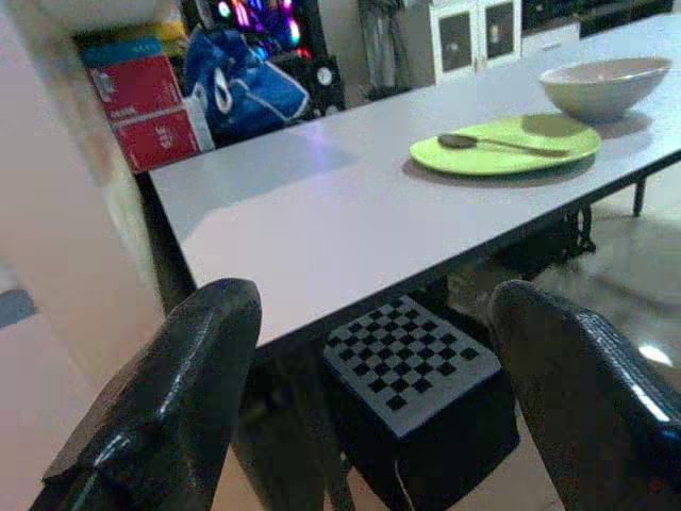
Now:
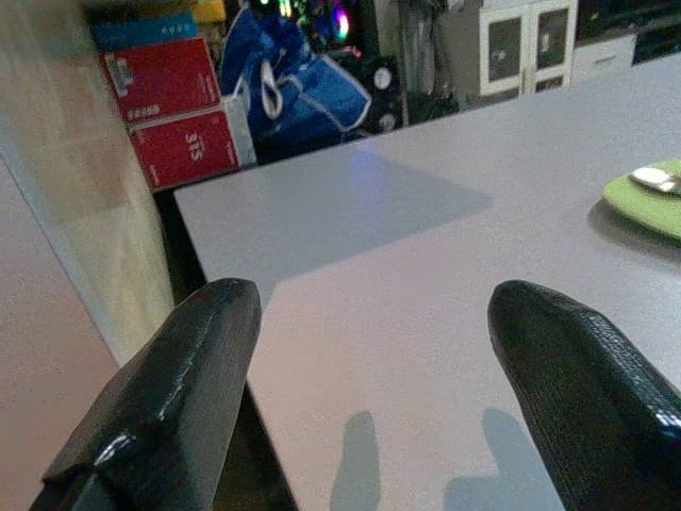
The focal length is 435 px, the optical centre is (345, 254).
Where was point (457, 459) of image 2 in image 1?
[263, 266]
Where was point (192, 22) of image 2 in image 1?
[156, 41]
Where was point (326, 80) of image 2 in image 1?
[269, 80]
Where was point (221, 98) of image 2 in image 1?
[182, 99]
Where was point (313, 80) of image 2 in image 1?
[259, 81]
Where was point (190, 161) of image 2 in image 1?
[161, 148]
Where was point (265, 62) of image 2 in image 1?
[217, 69]
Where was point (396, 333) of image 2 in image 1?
[260, 228]
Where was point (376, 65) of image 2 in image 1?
[317, 65]
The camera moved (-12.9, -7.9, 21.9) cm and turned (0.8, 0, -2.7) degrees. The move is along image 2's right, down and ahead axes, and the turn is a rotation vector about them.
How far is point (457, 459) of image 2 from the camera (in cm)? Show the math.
Match in image 1: (263, 266)
Lens distortion: small
Without the rotation = (263, 266) rotated by (-0.8, 0, 2.7) degrees = (262, 268)
Disparity in x = 262 − 457 = -195 px
Pixels from centre = 262 − 345 = -83 px
Depth = (focal length × move right − pixels from centre × move ahead) ÷ disparity = (435 × (-12.9) − (-83) × 21.9) ÷ (-195) = (-5611.5 − (-1817.7)) ÷ (-195) = -3793.8 ÷ (-195) = 19.5 cm
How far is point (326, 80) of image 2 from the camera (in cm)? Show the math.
Match in image 1: (269, 80)
Lens distortion: small
Without the rotation = (269, 80) rotated by (-0.8, 0, 2.7) degrees = (278, 84)
Disparity in x = 278 − 326 = -48 px
Pixels from centre = 278 − 345 = -67 px
Depth = (focal length × move right − pixels from centre × move ahead) ÷ disparity = (435 × (-12.9) − (-67) × 21.9) ÷ (-48) = (-5611.5 − (-1467.3)) ÷ (-48) = -4144.2 ÷ (-48) = 86.3 cm
